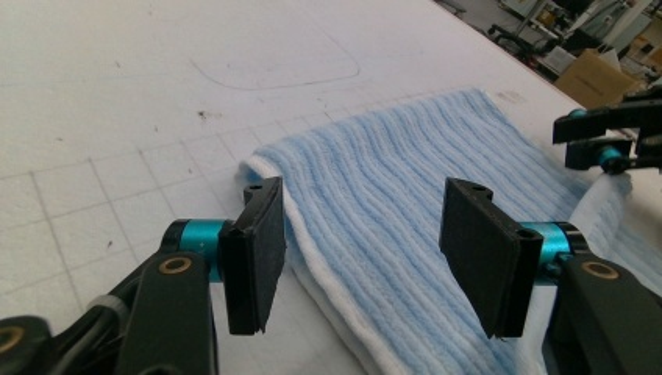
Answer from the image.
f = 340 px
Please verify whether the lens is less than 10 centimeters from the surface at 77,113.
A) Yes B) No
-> B)
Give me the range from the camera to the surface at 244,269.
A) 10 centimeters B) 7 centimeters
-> B)
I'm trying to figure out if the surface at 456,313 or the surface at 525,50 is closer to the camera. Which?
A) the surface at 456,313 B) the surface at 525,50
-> A)
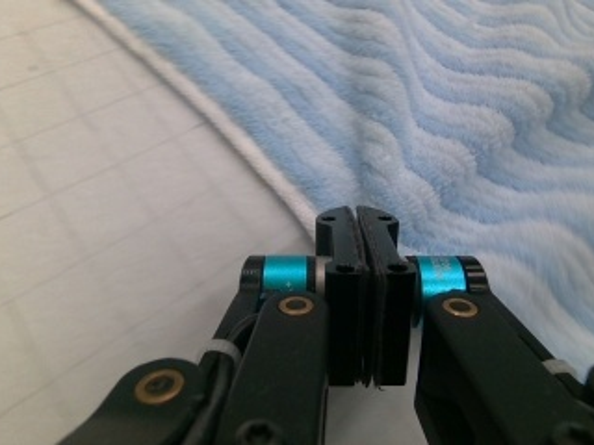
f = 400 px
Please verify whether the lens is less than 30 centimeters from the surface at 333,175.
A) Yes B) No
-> A)
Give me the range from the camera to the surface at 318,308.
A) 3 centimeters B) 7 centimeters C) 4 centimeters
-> B)
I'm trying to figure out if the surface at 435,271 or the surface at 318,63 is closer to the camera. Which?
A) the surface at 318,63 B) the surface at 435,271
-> B)
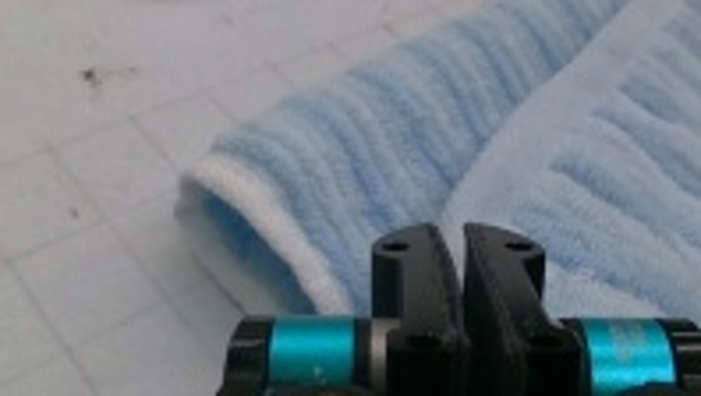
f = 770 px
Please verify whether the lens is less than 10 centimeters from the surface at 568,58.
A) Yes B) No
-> B)
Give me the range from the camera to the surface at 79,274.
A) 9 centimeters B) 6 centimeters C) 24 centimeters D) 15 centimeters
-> D)
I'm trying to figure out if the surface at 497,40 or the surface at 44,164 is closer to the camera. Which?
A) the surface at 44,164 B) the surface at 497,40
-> A)
